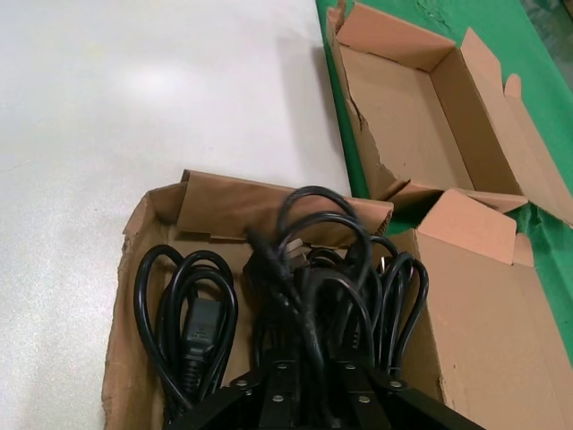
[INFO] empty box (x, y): (402, 116)
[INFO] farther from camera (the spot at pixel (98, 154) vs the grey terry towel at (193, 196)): Not in the image.
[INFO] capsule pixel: Not in the image.
